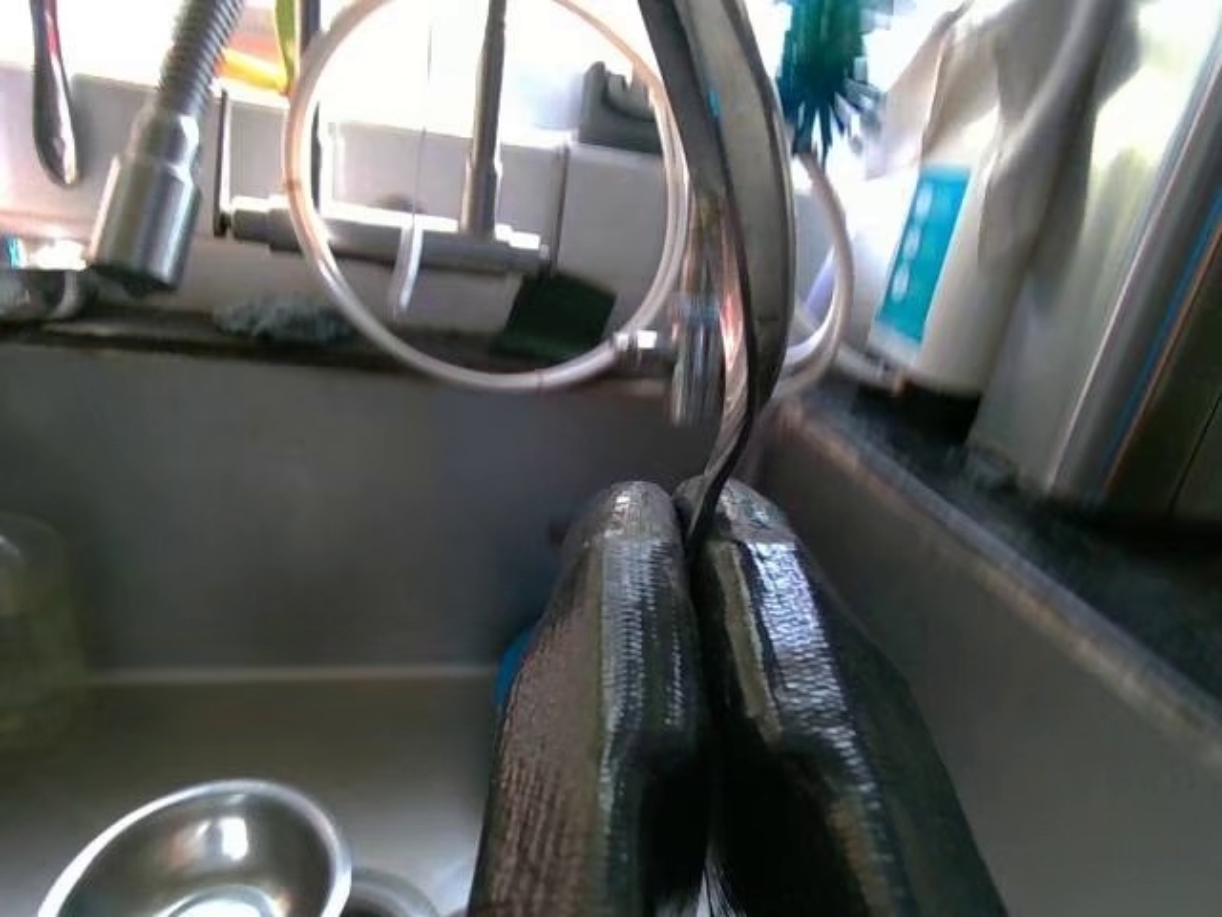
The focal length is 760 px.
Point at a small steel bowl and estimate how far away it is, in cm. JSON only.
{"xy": [191, 860], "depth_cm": 37.1}
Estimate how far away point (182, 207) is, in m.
0.228
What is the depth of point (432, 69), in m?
0.433
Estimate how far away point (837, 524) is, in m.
0.423
